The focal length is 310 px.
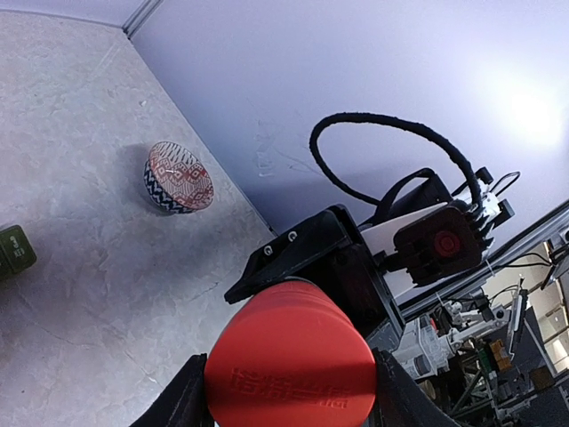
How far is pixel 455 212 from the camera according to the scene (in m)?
0.139

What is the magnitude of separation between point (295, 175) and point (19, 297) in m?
0.588

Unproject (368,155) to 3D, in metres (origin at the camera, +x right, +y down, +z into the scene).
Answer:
(0.177, -0.125, 0.648)

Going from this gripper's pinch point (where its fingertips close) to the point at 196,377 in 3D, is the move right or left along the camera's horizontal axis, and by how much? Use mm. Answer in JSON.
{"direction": "left", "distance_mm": 27}

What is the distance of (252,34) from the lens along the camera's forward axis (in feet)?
2.044

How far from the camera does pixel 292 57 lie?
62.1 cm

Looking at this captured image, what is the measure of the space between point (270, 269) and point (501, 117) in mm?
653

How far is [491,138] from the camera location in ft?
1.847

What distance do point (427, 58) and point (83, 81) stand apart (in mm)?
652

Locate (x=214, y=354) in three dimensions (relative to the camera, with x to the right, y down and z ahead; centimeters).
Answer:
(-2.0, 3.9, 8.0)

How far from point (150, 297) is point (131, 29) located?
0.717 m

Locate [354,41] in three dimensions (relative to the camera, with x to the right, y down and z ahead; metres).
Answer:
(0.143, -0.359, 0.577)

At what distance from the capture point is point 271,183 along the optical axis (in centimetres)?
72.4

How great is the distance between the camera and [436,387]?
3162 mm

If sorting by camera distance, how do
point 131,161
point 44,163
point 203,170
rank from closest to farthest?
point 44,163 < point 131,161 < point 203,170

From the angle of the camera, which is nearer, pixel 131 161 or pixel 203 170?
pixel 131 161

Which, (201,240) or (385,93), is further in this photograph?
(385,93)

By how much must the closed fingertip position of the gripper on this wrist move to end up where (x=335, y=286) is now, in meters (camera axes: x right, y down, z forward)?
(0.030, -0.006, 0.096)

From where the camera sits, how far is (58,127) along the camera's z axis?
1.102 feet

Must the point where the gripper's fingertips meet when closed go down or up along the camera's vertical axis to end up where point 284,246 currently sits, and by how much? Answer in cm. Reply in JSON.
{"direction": "up", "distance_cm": 3.1}

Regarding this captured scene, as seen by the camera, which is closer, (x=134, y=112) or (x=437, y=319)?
(x=134, y=112)

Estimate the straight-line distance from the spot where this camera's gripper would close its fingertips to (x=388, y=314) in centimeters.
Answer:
10.4

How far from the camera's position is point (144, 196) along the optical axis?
0.418m

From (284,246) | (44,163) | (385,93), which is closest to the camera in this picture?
(284,246)

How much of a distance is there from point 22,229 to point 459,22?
79.7 centimetres

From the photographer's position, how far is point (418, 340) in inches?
30.12

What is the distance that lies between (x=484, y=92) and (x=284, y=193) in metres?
0.509
